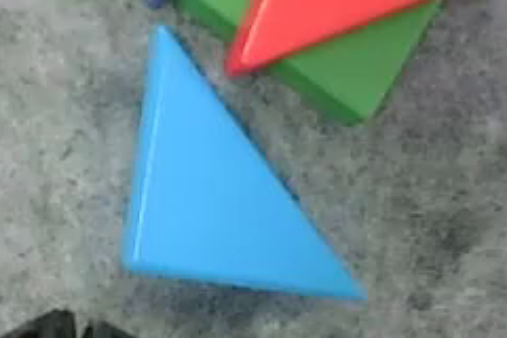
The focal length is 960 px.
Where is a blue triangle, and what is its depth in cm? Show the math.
Location: (212, 216)
Edges: (124, 264), (263, 161)
Span in the image = √((263 - 124)² + (264 - 161)²) = 173 px
Real span ≈ 2.4 cm
Depth = focal length · real span / span in the image = 960 · 2.4 / 173 = 13.3 cm
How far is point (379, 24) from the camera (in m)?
0.144
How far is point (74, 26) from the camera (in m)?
0.143
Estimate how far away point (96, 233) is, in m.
0.142
